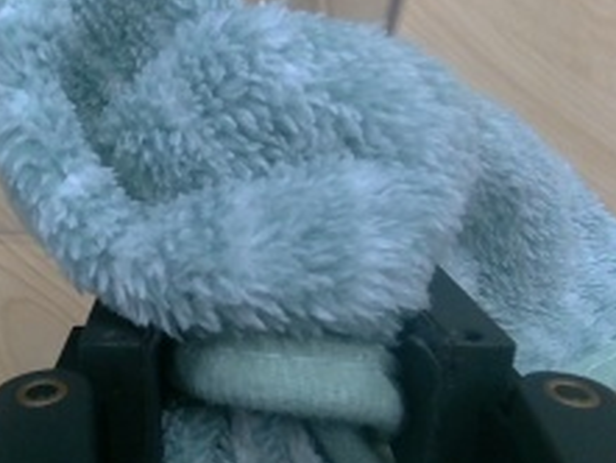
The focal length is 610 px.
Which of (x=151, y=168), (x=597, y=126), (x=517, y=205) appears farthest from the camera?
(x=597, y=126)

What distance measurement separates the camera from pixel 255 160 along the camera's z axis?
90 millimetres

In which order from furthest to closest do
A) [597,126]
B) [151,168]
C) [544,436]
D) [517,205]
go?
[597,126] > [517,205] > [151,168] > [544,436]

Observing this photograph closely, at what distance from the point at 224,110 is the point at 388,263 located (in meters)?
0.033

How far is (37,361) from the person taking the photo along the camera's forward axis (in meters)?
0.198

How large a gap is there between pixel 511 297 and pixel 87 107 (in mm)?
94

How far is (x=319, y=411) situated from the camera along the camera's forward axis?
8.3 cm

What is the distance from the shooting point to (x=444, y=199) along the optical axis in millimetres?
92

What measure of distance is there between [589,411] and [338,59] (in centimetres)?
5.8

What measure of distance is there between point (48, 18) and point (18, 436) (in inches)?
2.36

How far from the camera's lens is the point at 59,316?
8.14 inches

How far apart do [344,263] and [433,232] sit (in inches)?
0.59

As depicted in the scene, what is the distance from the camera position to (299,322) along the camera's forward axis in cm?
8.2

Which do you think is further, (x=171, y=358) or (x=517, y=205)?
(x=517, y=205)

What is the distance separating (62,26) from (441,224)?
0.206 feet

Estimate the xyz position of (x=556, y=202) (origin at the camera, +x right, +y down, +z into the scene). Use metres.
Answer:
(0.051, -0.006, 0.137)

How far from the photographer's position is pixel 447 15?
29.0cm

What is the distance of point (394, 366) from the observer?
0.087m

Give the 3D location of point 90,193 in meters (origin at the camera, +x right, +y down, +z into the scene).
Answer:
(-0.031, -0.005, 0.083)

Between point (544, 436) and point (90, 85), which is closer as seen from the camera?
point (544, 436)

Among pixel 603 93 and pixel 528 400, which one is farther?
pixel 603 93

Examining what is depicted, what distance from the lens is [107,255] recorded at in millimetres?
81

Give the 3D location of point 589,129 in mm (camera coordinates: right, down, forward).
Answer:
(111, -40, 263)
